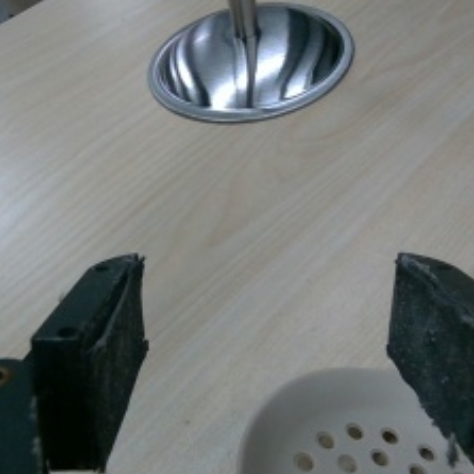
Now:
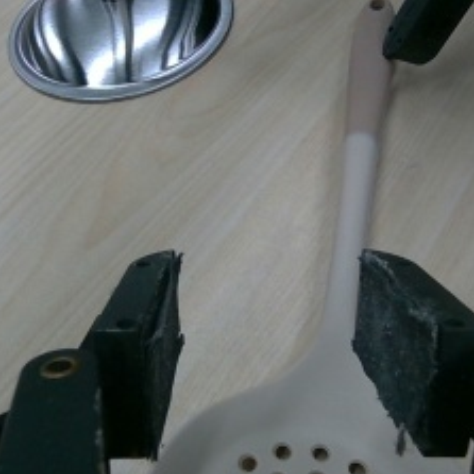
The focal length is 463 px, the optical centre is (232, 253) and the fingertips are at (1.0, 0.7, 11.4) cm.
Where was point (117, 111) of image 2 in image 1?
[242, 131]
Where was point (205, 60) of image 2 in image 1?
[325, 92]
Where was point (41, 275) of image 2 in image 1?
[166, 266]
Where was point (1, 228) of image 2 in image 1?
[133, 223]
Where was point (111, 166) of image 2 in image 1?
[234, 178]
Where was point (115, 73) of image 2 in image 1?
[237, 99]
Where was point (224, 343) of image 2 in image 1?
[337, 343]
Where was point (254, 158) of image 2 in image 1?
[370, 179]
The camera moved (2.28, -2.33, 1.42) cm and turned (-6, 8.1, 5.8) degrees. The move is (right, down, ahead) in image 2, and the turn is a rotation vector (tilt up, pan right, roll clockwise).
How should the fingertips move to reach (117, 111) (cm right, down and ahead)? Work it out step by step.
Same point in image 1: (242, 131)
Lens distortion: small
With the camera's turn undone = (242, 131) rotated by (6, -8.1, -5.8) degrees = (160, 79)
Disparity in x = 160 - 117 = 43 px
Pixels from centre = 160 - 232 = -72 px
Depth = (focal length * move right - pixels from centre * move ahead) / disparity = (463 * 2.28 - (-72) * 1.42) / 43 = (1055.64 - (-102.24)) / 43 = 1157.88 / 43 = 26.9 cm
Right of the camera = (x - centre x) * depth / focal length = (117 - 232) * 26.9 / 463 = -6.7 cm
Down from the camera = (y - centre y) * depth / focal length = (111 - 253) * 26.9 / 463 = -8.3 cm
Offset = (right, down, depth) - fingertips = (-6.7, -8.3, 26.9) - (1.0, 0.7, 11.4) = (-7.7, -9.0, 15.5) cm
Is that point where the fingertips would close? no
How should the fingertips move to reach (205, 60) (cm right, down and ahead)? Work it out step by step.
Same point in image 1: (325, 92)
Lens distortion: small
With the camera's turn undone = (325, 92) rotated by (6, -8.1, -5.8) degrees = (241, 33)
Disparity in x = 241 - 205 = 36 px
Pixels from centre = 241 - 232 = 9 px
Depth = (focal length * move right - pixels from centre * move ahead) / disparity = (463 * 2.28 - 9 * 1.42) / 36 = (1055.64 - 12.78) / 36 = 1042.86 / 36 = 29.0 cm
Right of the camera = (x - centre x) * depth / focal length = (205 - 232) * 29.0 / 463 = -1.7 cm
Down from the camera = (y - centre y) * depth / focal length = (60 - 253) * 29.0 / 463 = -12.1 cm
Offset = (right, down, depth) - fingertips = (-1.7, -12.1, 29.0) - (1.0, 0.7, 11.4) = (-2.7, -12.8, 17.6) cm
Is that point where the fingertips would close? no
